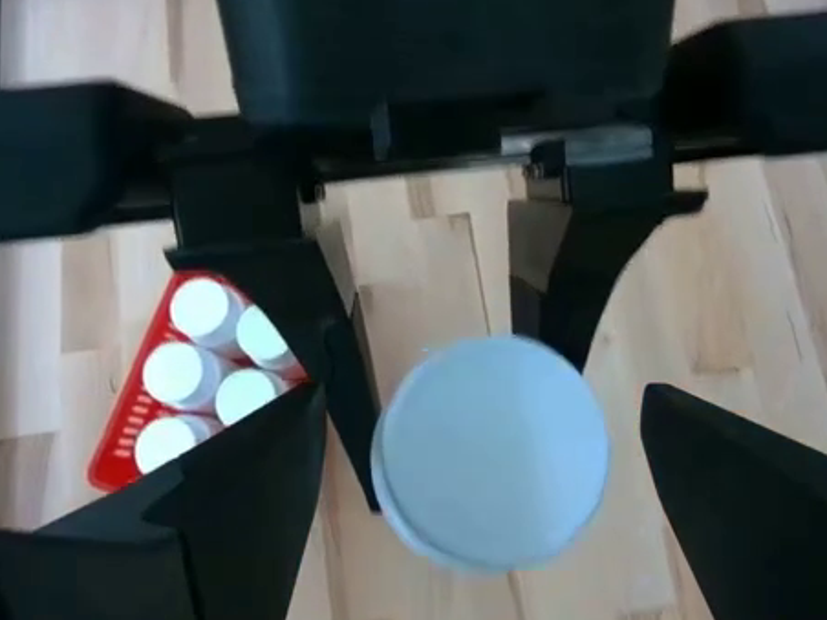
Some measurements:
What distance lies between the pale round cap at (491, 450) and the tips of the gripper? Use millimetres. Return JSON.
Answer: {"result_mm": 20}
